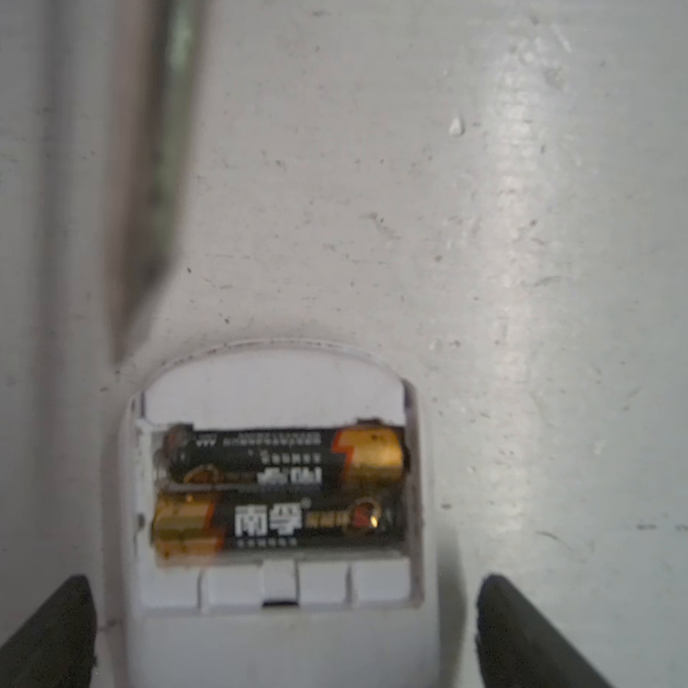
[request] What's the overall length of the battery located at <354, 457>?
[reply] Approx. 45 millimeters.
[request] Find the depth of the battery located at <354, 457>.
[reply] Approx. 90 millimeters.
